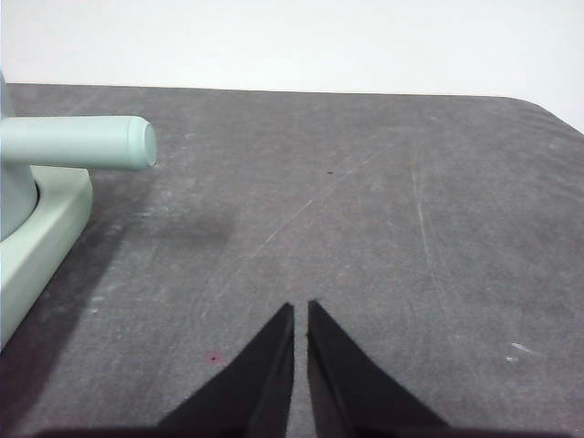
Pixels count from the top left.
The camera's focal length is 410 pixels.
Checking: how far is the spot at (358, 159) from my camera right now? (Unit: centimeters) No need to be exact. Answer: About 49 centimeters.
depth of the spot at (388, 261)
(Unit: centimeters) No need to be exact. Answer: About 34 centimeters.
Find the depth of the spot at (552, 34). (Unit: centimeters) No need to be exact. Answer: About 66 centimeters.
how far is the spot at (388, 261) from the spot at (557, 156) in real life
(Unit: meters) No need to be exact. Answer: About 0.34 meters.
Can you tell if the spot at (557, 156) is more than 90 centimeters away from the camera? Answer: No.
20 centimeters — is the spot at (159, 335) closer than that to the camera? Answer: No.
